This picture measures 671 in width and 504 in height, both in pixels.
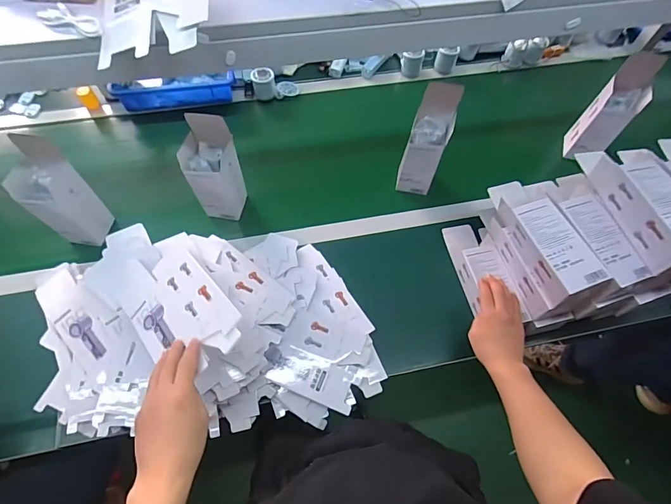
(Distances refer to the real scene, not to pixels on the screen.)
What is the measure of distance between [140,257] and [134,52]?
1.223ft

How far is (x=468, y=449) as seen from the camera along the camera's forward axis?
3.847 feet

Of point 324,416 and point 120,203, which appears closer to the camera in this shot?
point 324,416

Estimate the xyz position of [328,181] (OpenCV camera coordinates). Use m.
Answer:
(-0.026, -0.248, 1.398)

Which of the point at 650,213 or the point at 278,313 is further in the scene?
the point at 278,313

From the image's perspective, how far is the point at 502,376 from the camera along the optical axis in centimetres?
61.0

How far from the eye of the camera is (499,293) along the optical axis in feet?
2.272

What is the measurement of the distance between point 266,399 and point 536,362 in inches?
43.96

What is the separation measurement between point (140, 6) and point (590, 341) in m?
1.451

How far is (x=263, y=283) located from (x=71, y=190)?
1.226ft

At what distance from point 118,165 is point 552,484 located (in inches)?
43.82

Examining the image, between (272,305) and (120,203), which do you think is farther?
(120,203)

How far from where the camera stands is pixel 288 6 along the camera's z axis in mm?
456

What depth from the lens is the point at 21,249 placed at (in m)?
1.010

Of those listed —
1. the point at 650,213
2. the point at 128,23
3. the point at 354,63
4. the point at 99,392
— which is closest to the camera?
the point at 128,23

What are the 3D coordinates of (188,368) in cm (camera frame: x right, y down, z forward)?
(-18.1, 14.3, 48.9)

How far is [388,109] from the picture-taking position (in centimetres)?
118.3

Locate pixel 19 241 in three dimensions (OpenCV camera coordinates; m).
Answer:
(-0.798, -0.026, 1.005)

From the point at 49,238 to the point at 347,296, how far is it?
0.826m

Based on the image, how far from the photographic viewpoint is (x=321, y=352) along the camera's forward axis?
0.705 m

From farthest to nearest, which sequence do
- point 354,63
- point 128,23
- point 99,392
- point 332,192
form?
1. point 332,192
2. point 354,63
3. point 99,392
4. point 128,23

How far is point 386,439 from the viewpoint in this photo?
1.633 ft

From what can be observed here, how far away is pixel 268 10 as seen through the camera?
45.4cm
